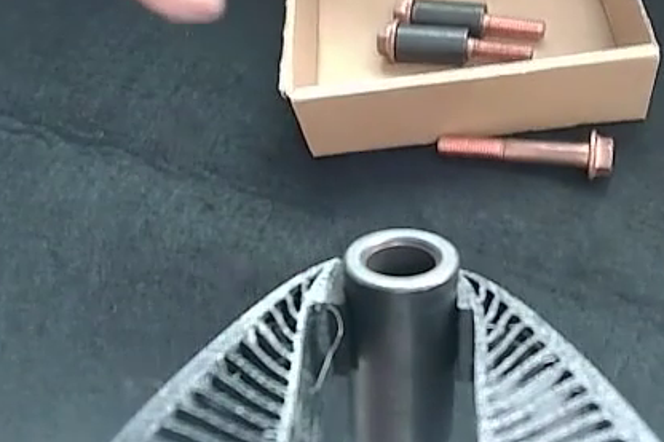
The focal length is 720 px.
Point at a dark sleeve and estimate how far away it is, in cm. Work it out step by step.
Pixel: (403, 353)
Endpoints: (350, 346), (457, 346)
Span in the image = 457 - 350 = 107 px
Physical span: about 1.8 cm
Depth = focal length * physical span / span in the image = 720 * 1.8 / 107 = 12.1 cm
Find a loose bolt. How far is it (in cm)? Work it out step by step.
Pixel: (527, 149)
Endpoints: (447, 154), (613, 154)
Span in the image = 613 - 447 = 166 px
Physical span: about 7.1 cm
Depth = focal length * physical span / span in the image = 720 * 7.1 / 166 = 30.8 cm
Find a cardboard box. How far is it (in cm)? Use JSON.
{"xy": [471, 98], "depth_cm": 30.4}
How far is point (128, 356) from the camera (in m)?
0.279
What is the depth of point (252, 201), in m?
0.318
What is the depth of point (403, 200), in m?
0.315
